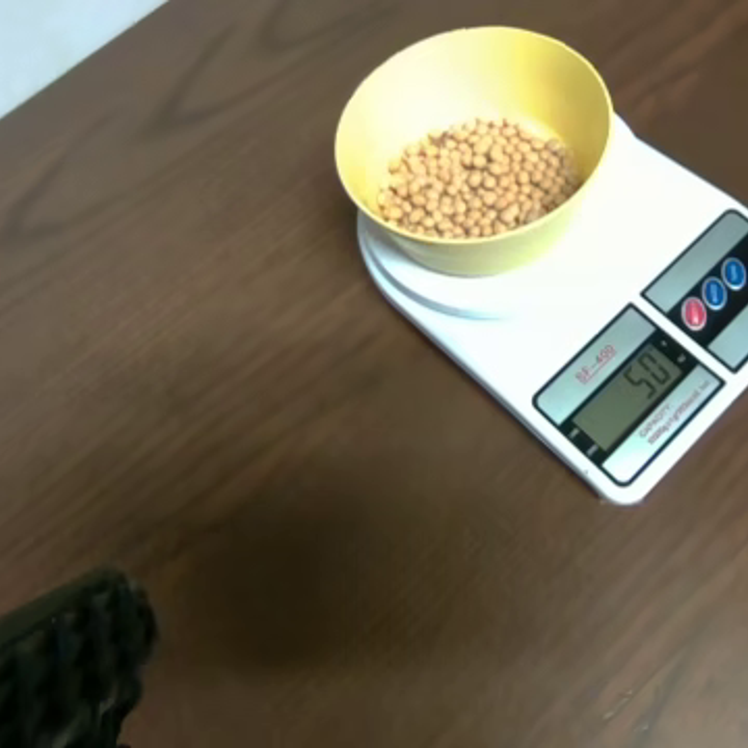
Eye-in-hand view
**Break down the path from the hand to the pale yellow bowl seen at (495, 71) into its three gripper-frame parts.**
right 12 millimeters, up 61 millimeters, forward 281 millimeters

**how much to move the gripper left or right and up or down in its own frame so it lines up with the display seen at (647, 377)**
right 78 millimeters, down 59 millimeters

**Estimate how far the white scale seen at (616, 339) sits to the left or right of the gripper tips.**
right 66 millimeters

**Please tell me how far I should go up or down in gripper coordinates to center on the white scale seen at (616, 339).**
down 47 millimeters

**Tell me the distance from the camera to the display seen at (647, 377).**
296 millimeters

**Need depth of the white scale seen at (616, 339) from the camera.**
303 millimeters

